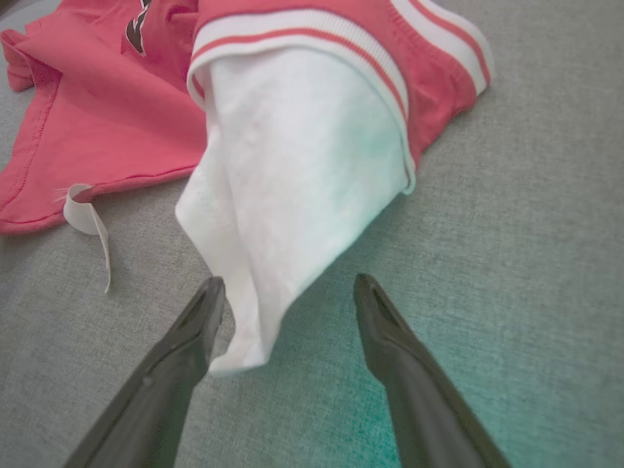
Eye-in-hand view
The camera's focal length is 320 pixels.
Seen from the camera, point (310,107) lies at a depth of 97 mm.
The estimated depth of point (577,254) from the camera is 121 mm.
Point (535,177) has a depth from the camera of 138 mm.
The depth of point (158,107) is 170 mm.
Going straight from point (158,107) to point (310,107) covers 114 mm.
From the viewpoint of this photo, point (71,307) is 141 mm away.
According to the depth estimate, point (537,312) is 114 mm from the camera.
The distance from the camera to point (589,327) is 110 mm.
